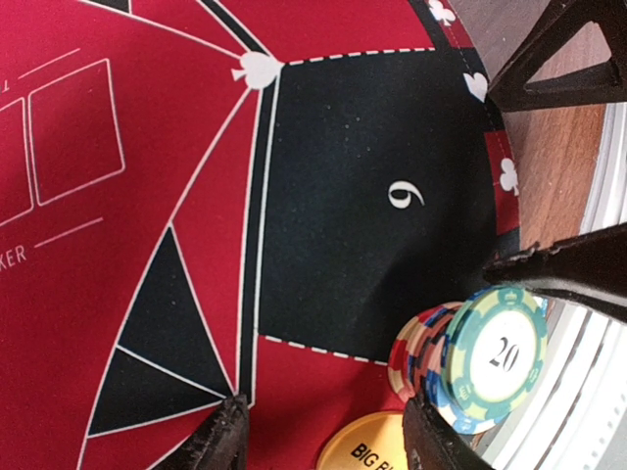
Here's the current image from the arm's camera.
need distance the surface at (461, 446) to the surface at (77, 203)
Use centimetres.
They're about 12.8 cm apart.
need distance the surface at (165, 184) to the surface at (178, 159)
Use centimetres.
They're about 0.9 cm apart.
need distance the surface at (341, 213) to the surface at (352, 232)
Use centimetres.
They're about 0.7 cm apart.
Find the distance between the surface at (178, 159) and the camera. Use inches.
I'd say 3.7 in.
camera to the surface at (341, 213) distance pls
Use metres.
Estimated at 0.106 m.
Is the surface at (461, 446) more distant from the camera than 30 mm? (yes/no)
yes
